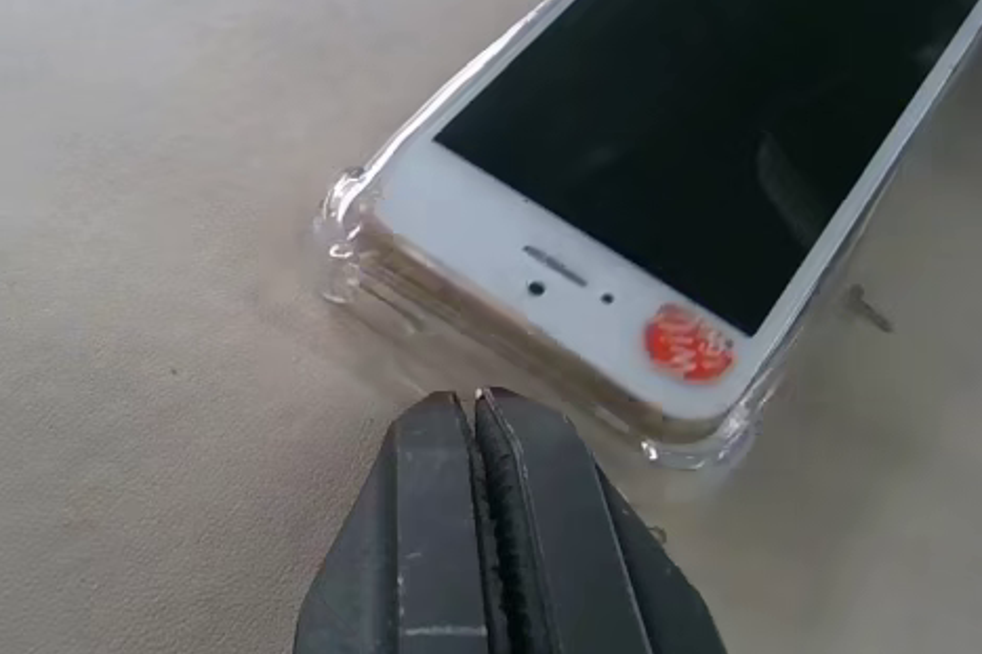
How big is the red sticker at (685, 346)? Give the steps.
True size: about 1.1 cm
Endpoints: (650, 319), (722, 374)
Size in pixels = sqrt((722 - 650)^2 + (374 - 319)^2) = 91 px
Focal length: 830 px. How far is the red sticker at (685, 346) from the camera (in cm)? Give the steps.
Depth = focal length * true size / size in pixels = 830 * 1.1 / 91 = 10.0 cm
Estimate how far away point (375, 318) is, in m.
0.113
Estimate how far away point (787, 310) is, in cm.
10.6
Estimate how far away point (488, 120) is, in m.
0.115
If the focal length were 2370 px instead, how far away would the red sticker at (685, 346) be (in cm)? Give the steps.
Depth = focal length * true size / size in pixels = 2370 * 1.1 / 91 = 28.6 cm
